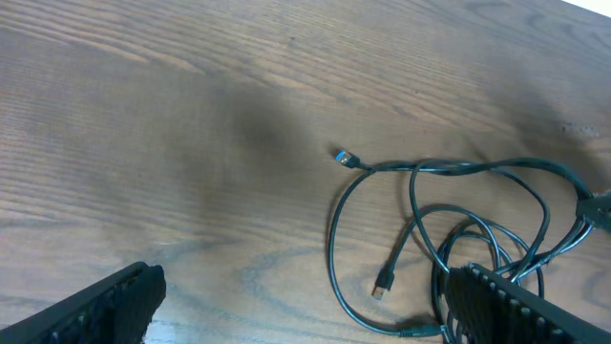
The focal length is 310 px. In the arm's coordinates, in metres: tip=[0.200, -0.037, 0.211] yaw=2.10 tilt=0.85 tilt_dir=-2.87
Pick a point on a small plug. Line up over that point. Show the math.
Small plug: at (350, 161)
Going straight down, the gripper lands at: (239, 284)
Gap right in the image: about 0.119 m
Gap up in the image: about 0.140 m
Image right, in the arm's axes = (cos(yaw), sin(yaw)) = (cos(2.10), sin(2.10)) = (-0.505, 0.863)
Image up, in the arm's axes = (-sin(yaw), cos(yaw)) = (-0.863, -0.505)
Move = gap right * image right + gap up * image up = 0.119 * (-0.505, 0.863) + 0.140 * (-0.863, -0.505) = (-0.181, 0.032) m
Target = tip + move = (0.200, -0.037) + (-0.181, 0.032) = (0.019, -0.005) m
Length of the move = sqrt((-0.181)^2 + 0.032^2) = 0.184 m
Lined up already (within 0.02 m)? 0.184 >= 0.02, so no
